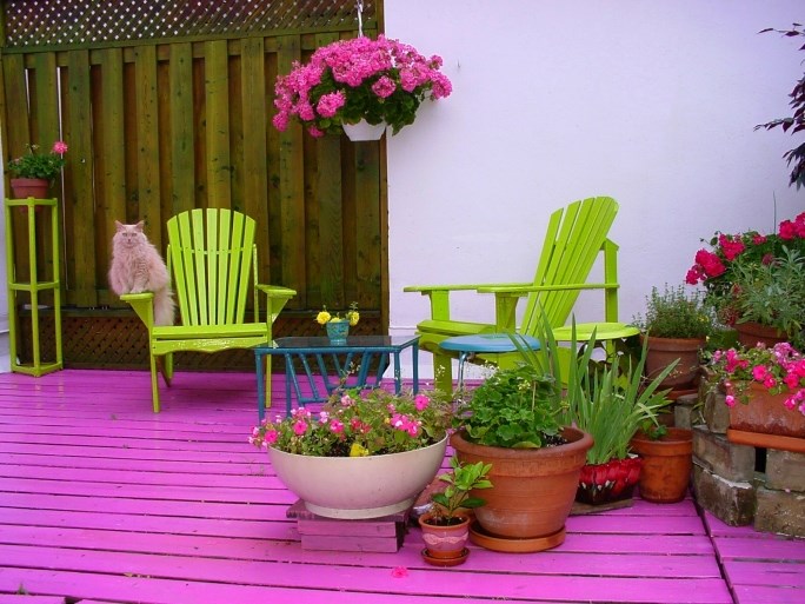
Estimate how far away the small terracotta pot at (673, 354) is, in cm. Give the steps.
Edge pixels: (645, 362), (700, 362)
True size ~ 19.8 cm
Apparent size = 700 - 645 = 55 px
Focal length ~ 870 px
Distance = focal length * true size / apparent size = 870 * 19.8 / 55 = 313.2 cm
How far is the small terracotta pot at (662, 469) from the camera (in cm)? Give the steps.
Edge pixels: (668, 428), (667, 503)
True size ~ 23.7 cm
Apparent size = sqrt((668 - 667)**2 + (503 - 428)**2) = 75 px
Distance = focal length * true size / apparent size = 870 * 23.7 / 75 = 274.9 cm
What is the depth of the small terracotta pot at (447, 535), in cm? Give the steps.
Edge pixels: (432, 511), (432, 564)
True size ~ 13.9 cm
Apparent size = 564 - 511 = 53 px
Distance = focal length * true size / apparent size = 870 * 13.9 / 53 = 228.2 cm
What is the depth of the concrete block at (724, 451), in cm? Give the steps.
Edge pixels: (693, 443), (755, 470)
True size ~ 19.8 cm
Apparent size = sqrt((755 - 693)**2 + (470 - 443)**2) = 68 px
Distance = focal length * true size / apparent size = 870 * 19.8 / 68 = 253.3 cm
